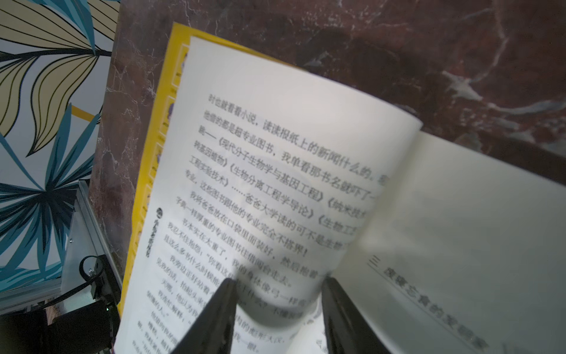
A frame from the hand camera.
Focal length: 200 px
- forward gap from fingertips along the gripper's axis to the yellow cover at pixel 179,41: 7cm
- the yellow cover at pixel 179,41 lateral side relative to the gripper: Left
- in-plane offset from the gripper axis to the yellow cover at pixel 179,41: Left: 6cm and up: 10cm
